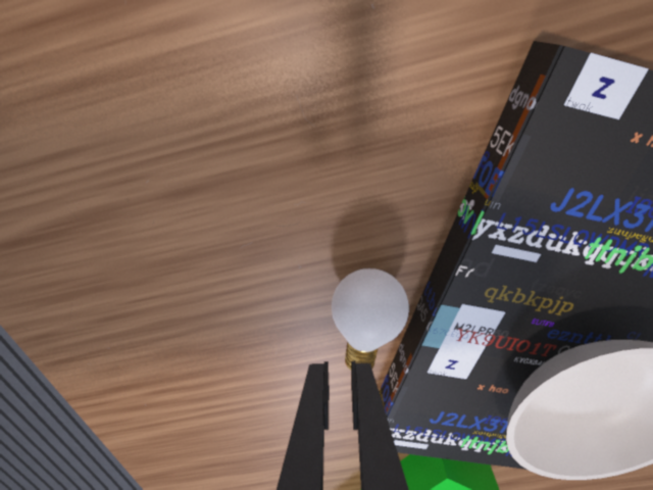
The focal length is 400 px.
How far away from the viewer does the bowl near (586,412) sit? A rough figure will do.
8 inches, roughly.
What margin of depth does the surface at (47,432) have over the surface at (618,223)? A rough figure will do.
Just about 46 inches.
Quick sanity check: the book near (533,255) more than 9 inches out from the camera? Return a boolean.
false
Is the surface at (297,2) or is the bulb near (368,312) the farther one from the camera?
The bulb near (368,312), it's more distant.
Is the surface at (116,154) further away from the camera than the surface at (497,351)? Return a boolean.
false
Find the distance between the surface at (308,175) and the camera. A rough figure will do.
Depth: 6 inches.
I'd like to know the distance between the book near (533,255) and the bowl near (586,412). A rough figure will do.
Around 4 inches, point to point.
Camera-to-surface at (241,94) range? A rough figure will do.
Around 5 inches.
